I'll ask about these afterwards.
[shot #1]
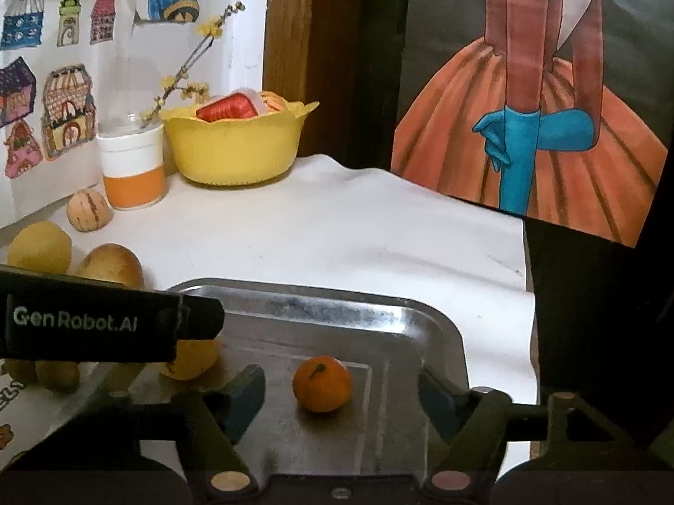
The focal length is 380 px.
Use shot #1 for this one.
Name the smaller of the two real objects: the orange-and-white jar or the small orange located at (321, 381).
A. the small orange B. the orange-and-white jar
A
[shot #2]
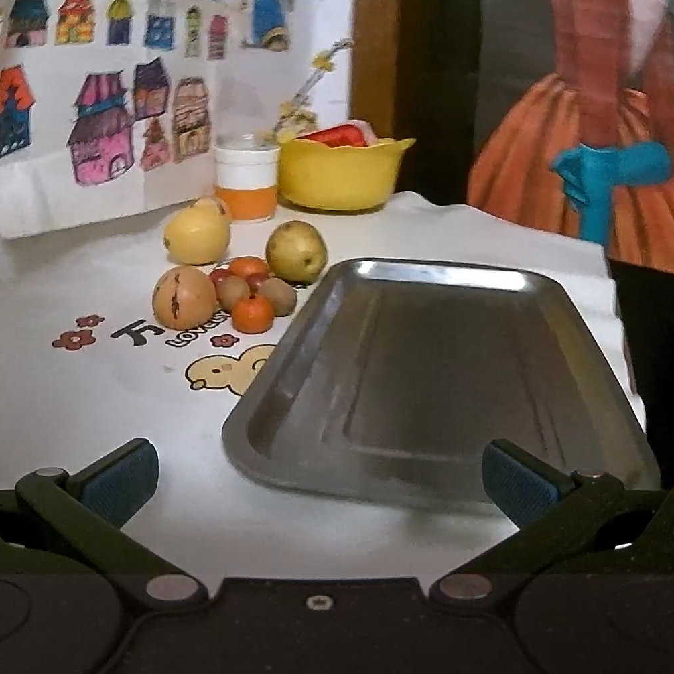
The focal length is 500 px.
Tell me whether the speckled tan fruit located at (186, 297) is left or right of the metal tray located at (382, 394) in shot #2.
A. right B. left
B
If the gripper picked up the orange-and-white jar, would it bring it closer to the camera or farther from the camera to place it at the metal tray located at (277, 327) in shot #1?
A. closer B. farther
A
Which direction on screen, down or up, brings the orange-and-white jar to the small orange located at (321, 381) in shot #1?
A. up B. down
B
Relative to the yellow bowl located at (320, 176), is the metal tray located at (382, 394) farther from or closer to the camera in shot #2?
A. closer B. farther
A
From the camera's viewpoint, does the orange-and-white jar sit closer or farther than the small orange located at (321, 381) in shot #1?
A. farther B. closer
A
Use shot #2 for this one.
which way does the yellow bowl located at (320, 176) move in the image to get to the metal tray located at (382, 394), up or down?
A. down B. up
A
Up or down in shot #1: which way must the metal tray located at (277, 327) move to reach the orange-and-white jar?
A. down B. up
B
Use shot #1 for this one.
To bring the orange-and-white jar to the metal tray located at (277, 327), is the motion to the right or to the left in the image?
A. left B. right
B
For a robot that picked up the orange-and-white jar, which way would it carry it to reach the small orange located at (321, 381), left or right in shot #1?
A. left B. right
B
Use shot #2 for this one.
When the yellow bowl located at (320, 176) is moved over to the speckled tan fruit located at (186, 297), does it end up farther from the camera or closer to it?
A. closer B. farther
A
